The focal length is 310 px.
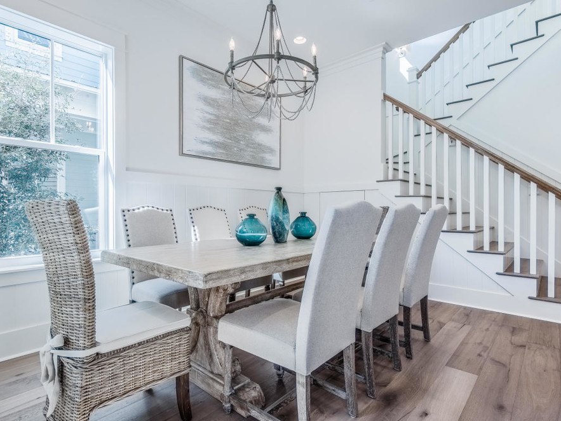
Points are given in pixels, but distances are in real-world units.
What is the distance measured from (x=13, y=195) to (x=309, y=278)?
2148 millimetres

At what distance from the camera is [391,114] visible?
147 inches

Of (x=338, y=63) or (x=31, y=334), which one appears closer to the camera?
(x=31, y=334)

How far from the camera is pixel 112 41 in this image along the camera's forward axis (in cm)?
248

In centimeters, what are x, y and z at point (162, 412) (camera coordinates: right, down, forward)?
(-54, 93, 146)

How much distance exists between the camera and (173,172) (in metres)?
2.90

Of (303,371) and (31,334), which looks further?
(31,334)

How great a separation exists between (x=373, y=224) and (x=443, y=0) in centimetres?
277

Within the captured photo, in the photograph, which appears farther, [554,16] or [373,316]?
[554,16]

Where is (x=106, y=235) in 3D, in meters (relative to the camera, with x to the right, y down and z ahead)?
(-1.39, 0.20, 2.52)

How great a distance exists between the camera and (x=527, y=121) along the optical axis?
3786 millimetres

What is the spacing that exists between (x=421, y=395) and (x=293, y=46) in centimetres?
360

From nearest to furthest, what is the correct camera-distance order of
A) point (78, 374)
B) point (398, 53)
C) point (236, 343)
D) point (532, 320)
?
point (78, 374) < point (236, 343) < point (532, 320) < point (398, 53)

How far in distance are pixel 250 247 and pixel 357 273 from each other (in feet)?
2.40

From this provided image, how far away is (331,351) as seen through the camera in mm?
1239

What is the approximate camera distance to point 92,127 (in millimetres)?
2479

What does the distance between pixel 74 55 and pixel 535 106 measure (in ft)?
15.7

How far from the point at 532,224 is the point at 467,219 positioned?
44.2 inches

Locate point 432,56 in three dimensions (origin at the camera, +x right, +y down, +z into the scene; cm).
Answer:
(257, -258, 526)

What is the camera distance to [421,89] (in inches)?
190

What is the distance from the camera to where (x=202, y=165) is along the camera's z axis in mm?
3150

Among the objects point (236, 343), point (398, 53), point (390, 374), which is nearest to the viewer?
point (236, 343)

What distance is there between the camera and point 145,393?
1.61m
